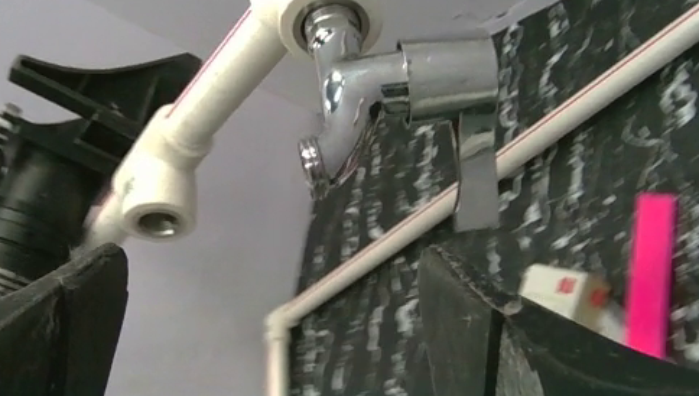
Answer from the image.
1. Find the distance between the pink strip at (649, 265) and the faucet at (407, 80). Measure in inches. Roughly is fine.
15
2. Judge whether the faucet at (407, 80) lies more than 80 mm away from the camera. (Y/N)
Y
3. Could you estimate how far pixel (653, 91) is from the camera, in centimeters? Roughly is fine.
56
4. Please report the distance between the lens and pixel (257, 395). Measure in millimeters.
923
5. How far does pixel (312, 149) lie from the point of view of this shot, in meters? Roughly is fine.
0.18
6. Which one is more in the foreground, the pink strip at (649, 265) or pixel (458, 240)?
pink strip at (649, 265)
